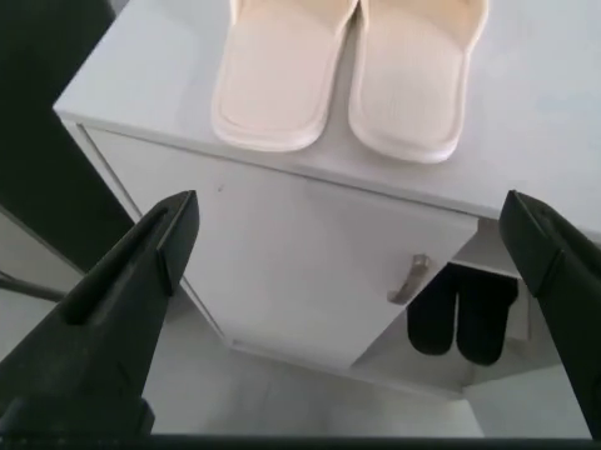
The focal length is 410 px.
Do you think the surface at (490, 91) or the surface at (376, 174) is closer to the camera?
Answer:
the surface at (376, 174)
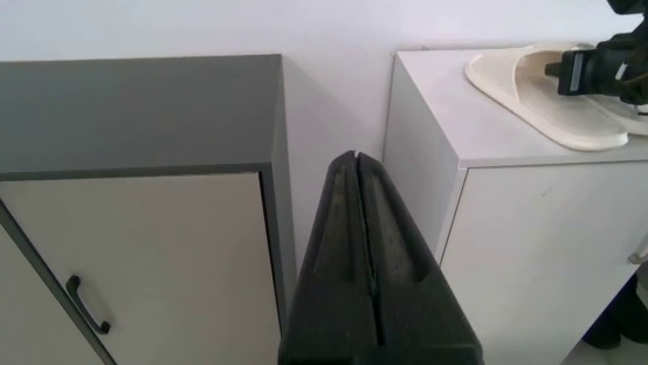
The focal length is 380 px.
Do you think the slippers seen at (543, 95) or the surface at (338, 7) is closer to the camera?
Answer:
the slippers seen at (543, 95)
